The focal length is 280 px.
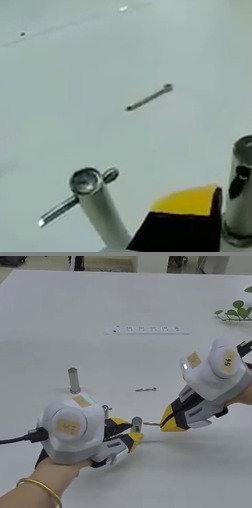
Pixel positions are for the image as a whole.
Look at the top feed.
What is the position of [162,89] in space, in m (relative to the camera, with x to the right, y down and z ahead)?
(0.034, -0.034, 0.255)

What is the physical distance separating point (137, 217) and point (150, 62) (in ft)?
0.636

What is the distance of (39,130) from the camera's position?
0.232 m

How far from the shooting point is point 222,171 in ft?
0.565

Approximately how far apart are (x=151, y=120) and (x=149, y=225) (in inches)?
5.65

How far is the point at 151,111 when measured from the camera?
9.16 inches

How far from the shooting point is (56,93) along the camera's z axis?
273mm

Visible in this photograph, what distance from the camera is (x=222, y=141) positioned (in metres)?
0.193

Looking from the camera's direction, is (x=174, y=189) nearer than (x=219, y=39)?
Yes

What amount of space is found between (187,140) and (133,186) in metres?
0.056

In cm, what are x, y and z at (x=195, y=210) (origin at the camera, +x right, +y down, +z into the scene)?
(2.2, 3.0, 9.2)

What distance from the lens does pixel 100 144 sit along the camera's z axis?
0.211m

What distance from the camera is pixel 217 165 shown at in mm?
177

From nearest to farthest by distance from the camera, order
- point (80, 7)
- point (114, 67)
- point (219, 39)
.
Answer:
point (114, 67) < point (219, 39) < point (80, 7)

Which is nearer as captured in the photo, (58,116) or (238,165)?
(238,165)

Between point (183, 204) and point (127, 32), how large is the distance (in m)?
0.329

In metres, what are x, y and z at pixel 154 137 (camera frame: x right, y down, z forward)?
(0.021, 0.009, 0.208)

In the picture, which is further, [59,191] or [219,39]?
[219,39]

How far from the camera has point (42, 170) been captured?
0.196 meters

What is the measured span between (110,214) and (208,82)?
0.189 metres

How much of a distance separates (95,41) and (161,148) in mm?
222

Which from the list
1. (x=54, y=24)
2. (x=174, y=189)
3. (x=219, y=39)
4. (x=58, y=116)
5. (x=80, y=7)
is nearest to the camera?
(x=174, y=189)

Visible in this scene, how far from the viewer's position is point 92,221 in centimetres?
11.3
